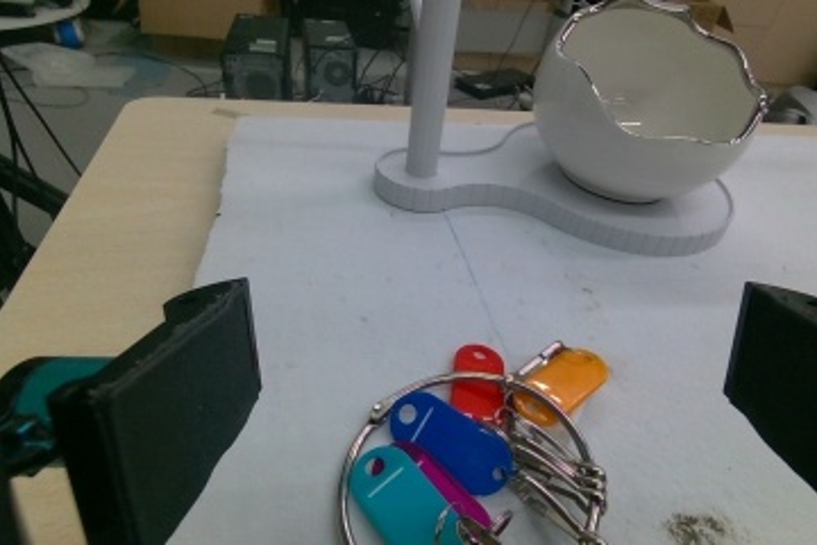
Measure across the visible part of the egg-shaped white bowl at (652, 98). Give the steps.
Real size ≈ 12.5 cm
Opposite edges: (555, 39), (726, 167)
Size in the image = √((726 − 555)² + (167 − 39)²) = 214 px
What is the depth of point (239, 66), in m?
1.326
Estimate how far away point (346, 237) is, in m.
0.275
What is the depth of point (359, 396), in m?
0.197
